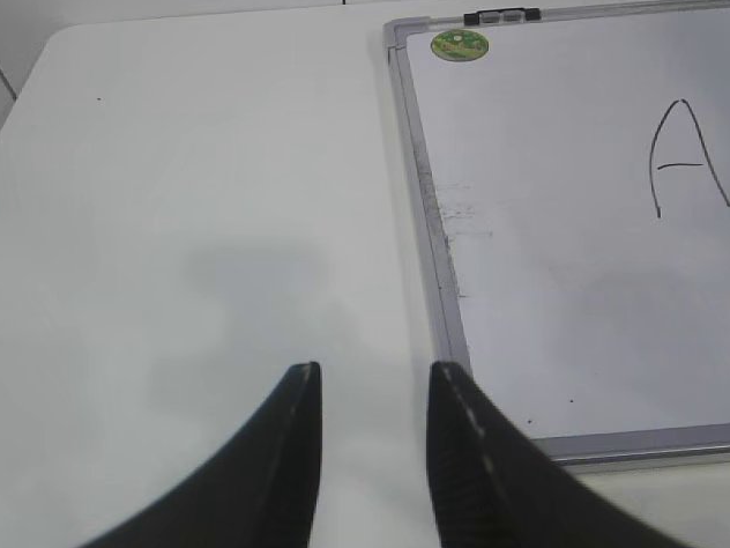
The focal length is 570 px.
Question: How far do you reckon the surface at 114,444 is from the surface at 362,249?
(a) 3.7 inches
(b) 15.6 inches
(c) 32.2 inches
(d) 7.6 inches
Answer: (d) 7.6 inches

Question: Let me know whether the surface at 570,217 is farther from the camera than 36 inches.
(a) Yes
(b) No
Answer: (b) No

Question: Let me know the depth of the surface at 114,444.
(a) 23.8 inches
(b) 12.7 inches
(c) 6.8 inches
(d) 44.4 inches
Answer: (b) 12.7 inches

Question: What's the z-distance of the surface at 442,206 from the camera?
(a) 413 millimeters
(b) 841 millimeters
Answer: (a) 413 millimeters

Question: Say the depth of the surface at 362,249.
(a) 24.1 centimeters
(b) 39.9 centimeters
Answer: (b) 39.9 centimeters

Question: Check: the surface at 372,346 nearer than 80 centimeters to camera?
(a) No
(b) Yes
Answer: (b) Yes

